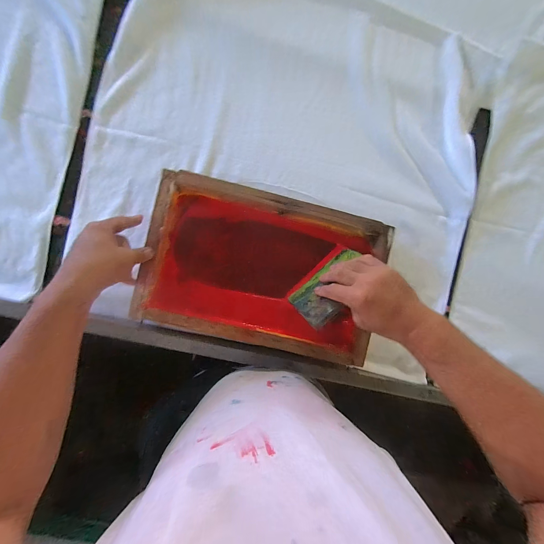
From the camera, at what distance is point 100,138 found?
0.442 meters

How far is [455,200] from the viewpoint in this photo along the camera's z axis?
0.476 m

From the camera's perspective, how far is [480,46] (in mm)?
478

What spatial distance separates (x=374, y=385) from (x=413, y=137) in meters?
0.495

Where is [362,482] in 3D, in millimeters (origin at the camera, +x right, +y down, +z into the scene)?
(86, 199, 233)

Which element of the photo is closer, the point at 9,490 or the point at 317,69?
the point at 9,490

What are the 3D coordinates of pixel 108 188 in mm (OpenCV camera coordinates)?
(-299, -152, 448)

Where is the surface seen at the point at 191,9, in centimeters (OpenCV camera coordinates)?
(-14.2, -46.5, 43.4)

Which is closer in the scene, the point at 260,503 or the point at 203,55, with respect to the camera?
the point at 260,503

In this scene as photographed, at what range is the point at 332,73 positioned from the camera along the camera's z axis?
1.556ft

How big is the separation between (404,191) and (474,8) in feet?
1.313

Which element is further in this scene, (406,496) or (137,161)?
(137,161)

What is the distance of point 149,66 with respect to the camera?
45.1cm

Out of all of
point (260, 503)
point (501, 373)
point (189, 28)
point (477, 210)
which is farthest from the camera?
point (477, 210)

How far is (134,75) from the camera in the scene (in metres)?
0.449

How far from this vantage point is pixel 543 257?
1.685 ft

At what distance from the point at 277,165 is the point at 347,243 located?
0.651 ft

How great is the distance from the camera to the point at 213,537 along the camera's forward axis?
192mm

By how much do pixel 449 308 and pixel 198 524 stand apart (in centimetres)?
52.7

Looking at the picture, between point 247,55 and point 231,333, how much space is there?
1.671ft

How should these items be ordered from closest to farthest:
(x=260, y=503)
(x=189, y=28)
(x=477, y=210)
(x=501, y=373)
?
(x=260, y=503) → (x=501, y=373) → (x=189, y=28) → (x=477, y=210)

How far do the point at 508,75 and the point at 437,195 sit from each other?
283 mm

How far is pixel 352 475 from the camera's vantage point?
0.239m
